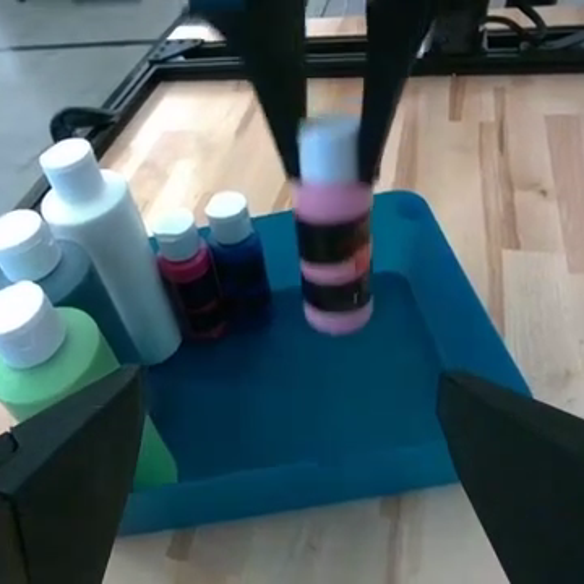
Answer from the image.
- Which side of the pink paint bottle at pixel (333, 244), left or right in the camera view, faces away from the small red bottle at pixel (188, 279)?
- right
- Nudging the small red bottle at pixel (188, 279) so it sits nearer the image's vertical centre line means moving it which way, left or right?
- right
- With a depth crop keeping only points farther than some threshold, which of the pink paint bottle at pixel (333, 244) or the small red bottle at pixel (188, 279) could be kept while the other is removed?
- the small red bottle
